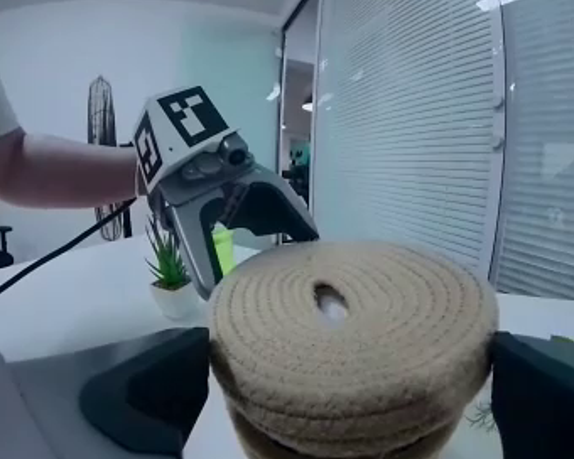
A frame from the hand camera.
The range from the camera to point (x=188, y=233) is 21.5 cm.
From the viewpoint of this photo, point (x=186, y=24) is 173.9 cm away.
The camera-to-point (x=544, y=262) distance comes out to 36.4 cm.
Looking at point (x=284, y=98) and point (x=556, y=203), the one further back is point (x=284, y=98).
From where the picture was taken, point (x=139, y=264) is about 52.4 cm away.
